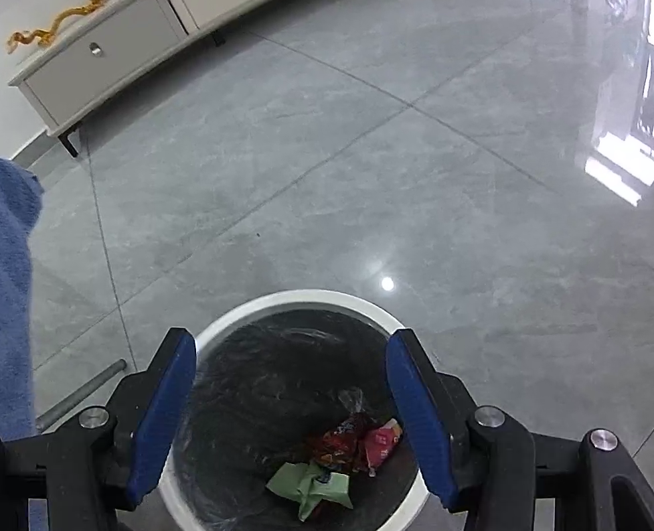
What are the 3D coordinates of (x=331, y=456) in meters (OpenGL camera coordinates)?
(0.008, -0.217, -0.432)

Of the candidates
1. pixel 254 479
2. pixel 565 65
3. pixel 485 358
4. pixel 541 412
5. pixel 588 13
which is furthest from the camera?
pixel 588 13

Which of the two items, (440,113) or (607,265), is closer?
(607,265)

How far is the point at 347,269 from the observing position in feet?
2.314

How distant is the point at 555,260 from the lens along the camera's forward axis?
59.6 centimetres

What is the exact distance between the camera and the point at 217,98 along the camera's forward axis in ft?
3.955

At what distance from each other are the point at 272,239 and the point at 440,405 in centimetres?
72.3

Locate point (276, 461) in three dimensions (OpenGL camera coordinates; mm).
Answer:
(-57, -238, -457)

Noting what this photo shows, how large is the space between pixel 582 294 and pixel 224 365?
52.5 centimetres

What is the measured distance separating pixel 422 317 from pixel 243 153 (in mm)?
626

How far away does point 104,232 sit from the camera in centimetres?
98.1

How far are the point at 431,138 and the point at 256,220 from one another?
41.1cm

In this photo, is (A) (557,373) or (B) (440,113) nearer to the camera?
(A) (557,373)

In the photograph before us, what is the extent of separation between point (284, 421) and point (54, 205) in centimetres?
117.7

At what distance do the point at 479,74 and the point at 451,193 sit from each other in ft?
1.371

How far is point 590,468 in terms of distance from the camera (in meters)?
0.063

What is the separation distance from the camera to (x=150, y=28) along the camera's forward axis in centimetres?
119.4

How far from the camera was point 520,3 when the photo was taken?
42.56 inches

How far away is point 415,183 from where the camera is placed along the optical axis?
2.528 feet

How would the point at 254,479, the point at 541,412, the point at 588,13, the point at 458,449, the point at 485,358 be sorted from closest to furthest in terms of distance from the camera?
the point at 458,449
the point at 254,479
the point at 541,412
the point at 485,358
the point at 588,13

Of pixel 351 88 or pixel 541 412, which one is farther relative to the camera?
pixel 351 88

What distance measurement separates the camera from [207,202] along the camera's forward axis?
3.002 ft

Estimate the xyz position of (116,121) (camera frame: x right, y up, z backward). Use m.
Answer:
(-0.807, 0.549, -1.366)
